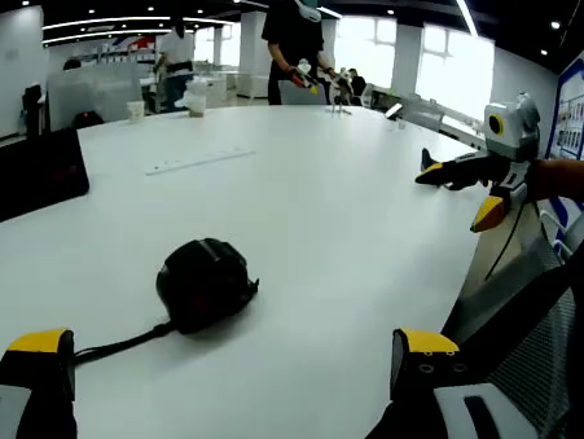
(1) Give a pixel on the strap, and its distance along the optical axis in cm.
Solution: <118, 347>, 20.6cm
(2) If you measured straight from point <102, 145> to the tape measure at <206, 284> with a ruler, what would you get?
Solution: 72.1cm
